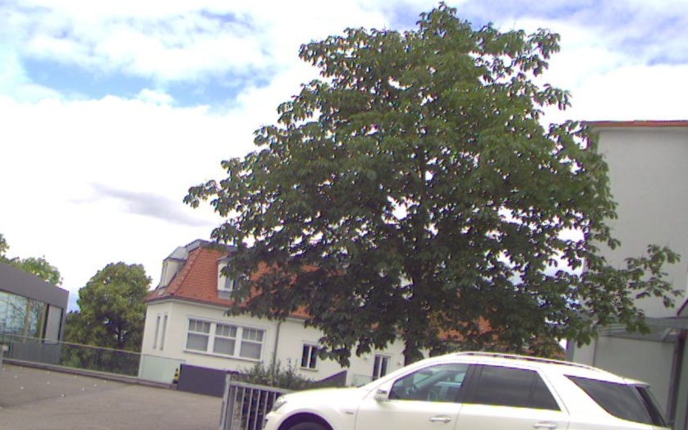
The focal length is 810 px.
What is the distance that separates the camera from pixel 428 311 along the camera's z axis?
14.1 m

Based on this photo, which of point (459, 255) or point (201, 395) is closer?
point (459, 255)

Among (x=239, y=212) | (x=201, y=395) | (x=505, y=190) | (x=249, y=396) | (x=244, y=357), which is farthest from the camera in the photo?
(x=244, y=357)

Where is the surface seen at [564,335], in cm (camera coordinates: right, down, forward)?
(304, 167, 1198)

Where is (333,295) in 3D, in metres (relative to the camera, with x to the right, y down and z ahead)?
(-0.19, 1.26, 13.24)

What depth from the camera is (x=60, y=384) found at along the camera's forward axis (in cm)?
2301

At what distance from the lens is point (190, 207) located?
577 inches

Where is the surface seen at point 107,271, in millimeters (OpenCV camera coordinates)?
(-20927, 4592, 69800)

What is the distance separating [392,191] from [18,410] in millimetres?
7659

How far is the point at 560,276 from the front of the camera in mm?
12748

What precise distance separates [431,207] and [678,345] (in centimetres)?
1430

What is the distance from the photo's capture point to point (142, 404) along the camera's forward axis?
20.5 metres

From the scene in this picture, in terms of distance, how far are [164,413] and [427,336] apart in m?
8.36

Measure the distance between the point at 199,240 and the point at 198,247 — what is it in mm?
385

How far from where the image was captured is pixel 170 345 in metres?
38.1

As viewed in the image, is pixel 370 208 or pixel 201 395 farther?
pixel 201 395

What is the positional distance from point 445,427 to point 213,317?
31.1 meters

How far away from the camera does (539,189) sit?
472 inches

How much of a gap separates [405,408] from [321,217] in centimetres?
416

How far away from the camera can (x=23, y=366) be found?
93.4 feet

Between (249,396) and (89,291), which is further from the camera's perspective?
(89,291)

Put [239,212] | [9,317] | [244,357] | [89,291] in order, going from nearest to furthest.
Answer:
[239,212] → [9,317] → [244,357] → [89,291]

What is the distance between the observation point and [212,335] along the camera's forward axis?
128 ft
